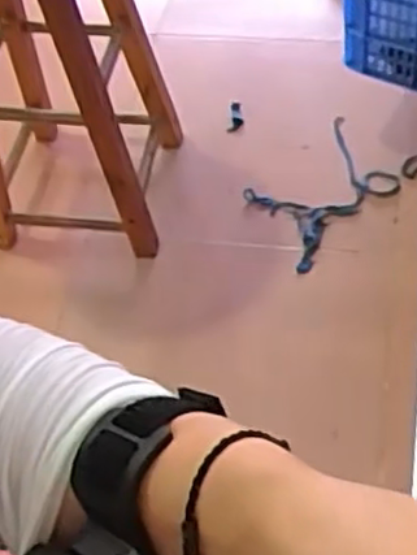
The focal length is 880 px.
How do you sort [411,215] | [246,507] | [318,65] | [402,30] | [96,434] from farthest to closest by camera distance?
1. [318,65]
2. [411,215]
3. [402,30]
4. [96,434]
5. [246,507]

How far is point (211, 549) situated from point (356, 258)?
1.199 metres

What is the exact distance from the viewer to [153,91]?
1577 mm

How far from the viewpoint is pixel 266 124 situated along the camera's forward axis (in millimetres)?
1656

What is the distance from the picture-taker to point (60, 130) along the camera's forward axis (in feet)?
5.524

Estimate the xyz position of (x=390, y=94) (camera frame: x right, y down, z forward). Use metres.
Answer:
(0.332, -0.334, 1.582)

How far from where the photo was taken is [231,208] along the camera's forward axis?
61.01 inches

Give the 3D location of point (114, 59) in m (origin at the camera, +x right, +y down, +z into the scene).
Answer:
(-0.156, -0.365, 1.466)

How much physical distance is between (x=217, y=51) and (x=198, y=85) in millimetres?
80

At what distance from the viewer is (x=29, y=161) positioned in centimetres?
175.0

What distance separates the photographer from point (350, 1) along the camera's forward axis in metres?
1.372

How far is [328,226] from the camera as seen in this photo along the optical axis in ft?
4.903

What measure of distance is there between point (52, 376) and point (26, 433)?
0.024 m

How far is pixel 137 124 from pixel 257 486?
4.667ft

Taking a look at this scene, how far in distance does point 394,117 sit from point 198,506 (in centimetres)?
137.9

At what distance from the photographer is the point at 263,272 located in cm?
147.7

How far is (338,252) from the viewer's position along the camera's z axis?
1459 mm

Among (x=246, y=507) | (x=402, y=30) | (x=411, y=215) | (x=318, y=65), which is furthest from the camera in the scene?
(x=318, y=65)

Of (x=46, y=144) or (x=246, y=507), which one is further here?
(x=46, y=144)

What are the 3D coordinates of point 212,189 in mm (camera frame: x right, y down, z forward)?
(7, -159, 1582)

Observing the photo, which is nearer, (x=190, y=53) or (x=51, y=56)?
(x=51, y=56)

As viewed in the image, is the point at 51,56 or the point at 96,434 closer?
the point at 96,434

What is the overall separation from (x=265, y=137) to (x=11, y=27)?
19.52 inches
